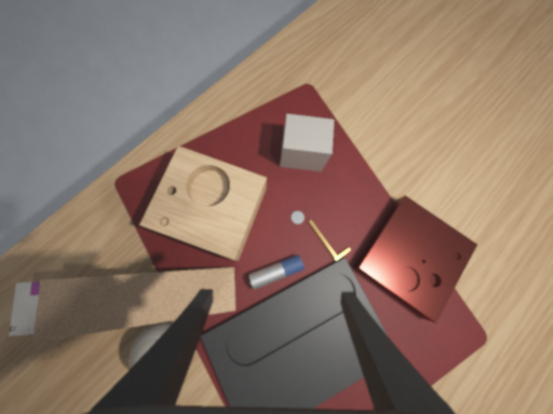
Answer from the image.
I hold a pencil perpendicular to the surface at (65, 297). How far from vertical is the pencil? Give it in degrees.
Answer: 30
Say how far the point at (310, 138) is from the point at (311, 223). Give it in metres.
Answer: 0.114
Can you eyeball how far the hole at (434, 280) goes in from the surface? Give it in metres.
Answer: 0.009
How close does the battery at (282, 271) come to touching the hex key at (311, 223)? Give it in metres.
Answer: 0.039
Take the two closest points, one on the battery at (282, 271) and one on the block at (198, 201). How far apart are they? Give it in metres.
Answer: 0.022
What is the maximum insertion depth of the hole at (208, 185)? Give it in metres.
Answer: 0.020
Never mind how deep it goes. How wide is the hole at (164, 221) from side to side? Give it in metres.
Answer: 0.011
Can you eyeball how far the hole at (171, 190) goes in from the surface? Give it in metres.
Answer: 0.019
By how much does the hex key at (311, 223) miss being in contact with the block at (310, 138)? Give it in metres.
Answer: 0.074
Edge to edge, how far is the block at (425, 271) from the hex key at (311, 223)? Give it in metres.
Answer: 0.015
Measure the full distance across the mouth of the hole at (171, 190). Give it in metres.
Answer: 0.012
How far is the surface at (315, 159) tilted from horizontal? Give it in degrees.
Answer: 90
